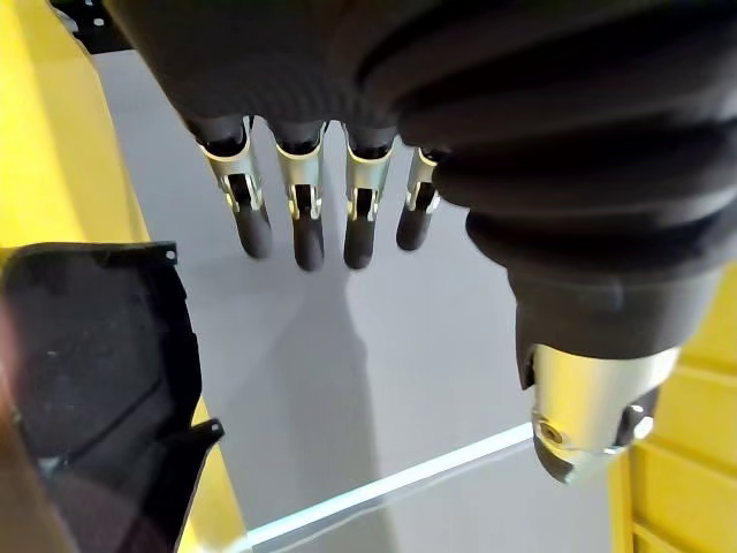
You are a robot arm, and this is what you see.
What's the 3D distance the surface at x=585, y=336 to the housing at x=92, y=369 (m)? approx. 0.214 m
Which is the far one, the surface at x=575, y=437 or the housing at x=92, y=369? the surface at x=575, y=437
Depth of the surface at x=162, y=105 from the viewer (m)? approx. 0.597 m
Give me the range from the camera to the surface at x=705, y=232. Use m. approx. 0.103 m
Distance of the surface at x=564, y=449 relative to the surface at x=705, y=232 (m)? approx. 0.157 m
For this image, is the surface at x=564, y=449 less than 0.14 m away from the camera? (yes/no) no
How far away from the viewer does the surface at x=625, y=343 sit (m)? approx. 0.145 m
